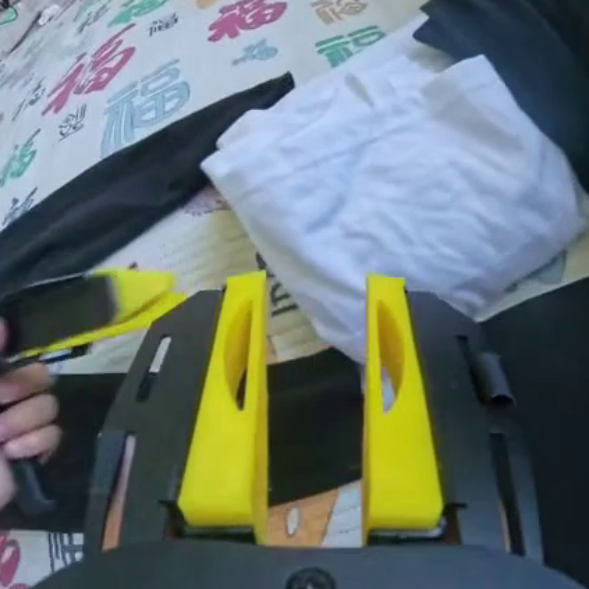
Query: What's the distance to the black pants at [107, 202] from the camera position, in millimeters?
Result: approximately 328 mm
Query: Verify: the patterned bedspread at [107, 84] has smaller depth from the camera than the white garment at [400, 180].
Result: no
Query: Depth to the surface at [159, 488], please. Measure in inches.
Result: approximately 2.5 in
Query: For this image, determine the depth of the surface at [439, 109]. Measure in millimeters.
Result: approximately 179 mm
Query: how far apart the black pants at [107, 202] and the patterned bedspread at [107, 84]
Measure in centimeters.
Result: approximately 25.0 cm
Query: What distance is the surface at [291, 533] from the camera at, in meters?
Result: approximately 0.199 m
